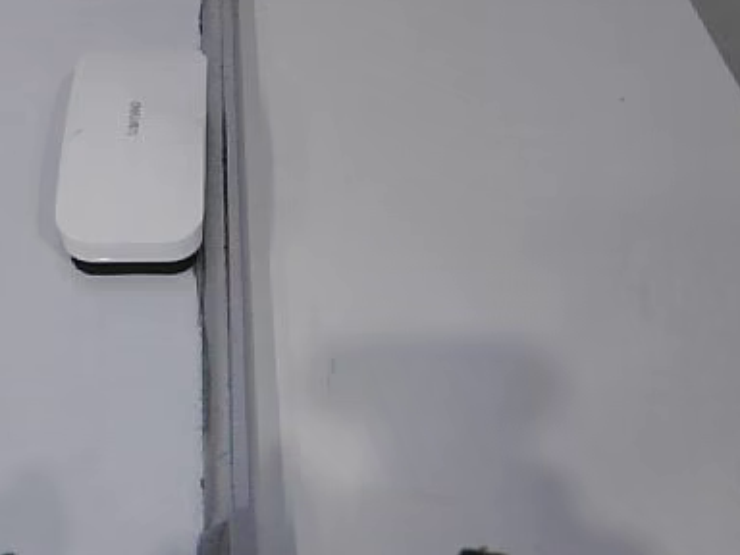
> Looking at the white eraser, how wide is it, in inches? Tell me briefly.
Maybe 2.4 in.
